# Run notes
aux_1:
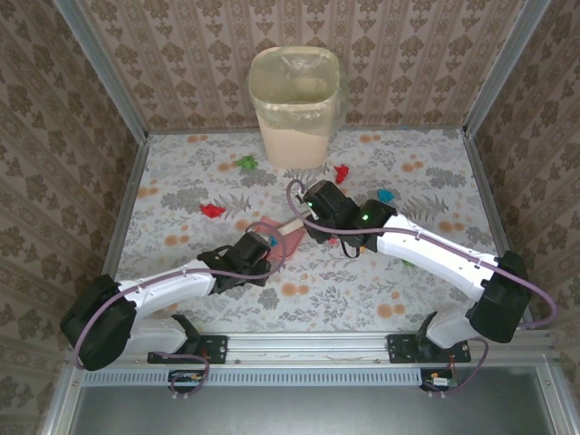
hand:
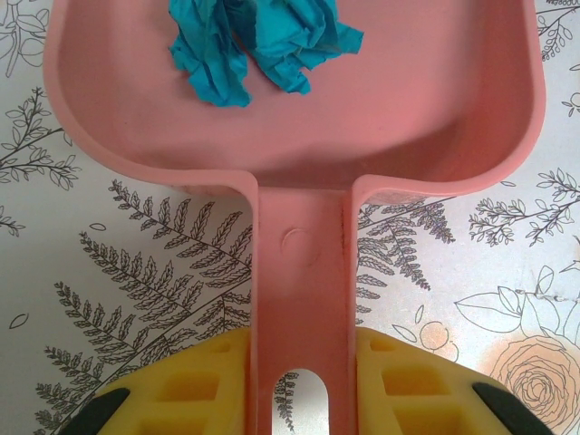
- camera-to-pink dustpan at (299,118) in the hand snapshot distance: 124 mm
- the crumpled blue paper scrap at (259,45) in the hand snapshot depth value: 102 mm
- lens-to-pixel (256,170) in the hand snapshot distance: 122 mm
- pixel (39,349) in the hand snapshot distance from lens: 114 mm
